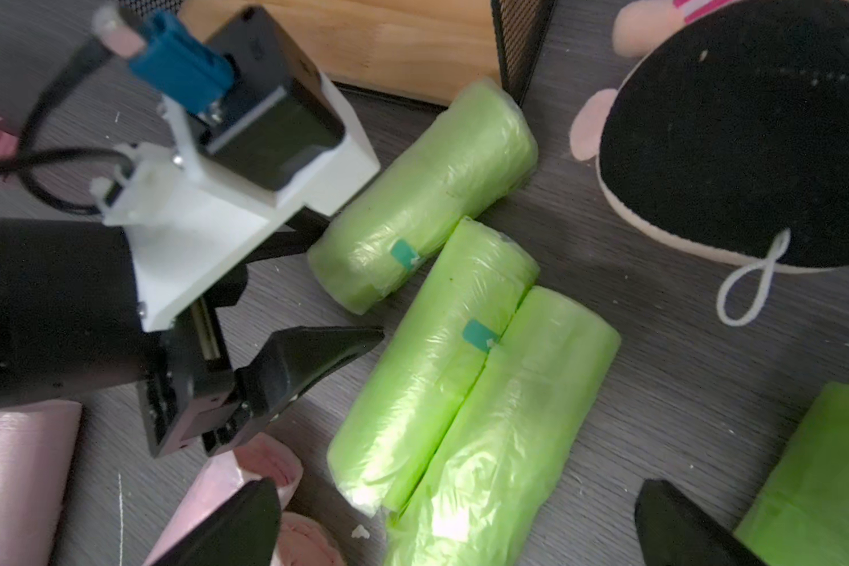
- required vertical TCP shift to the lime green roll at column 482, row 275, wrist frame: up by 8 mm
- end effector aim correction toward the pink roll at column 11, row 525: left by 285 mm, down by 147 mm
- forward reach from the jaw tips to the lime green roll at column 482, row 275: 102 mm
